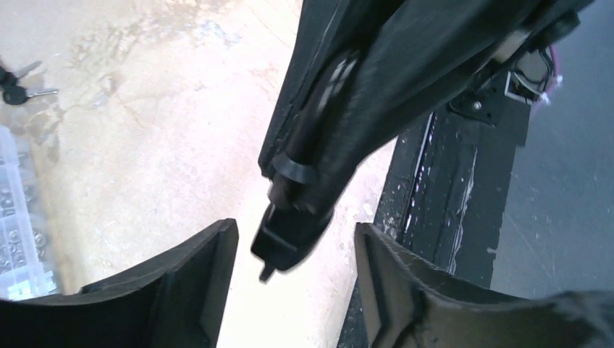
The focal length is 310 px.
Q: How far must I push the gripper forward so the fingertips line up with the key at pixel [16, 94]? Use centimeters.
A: 22.7 centimeters
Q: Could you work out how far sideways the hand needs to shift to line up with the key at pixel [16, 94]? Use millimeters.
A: 331 millimeters left
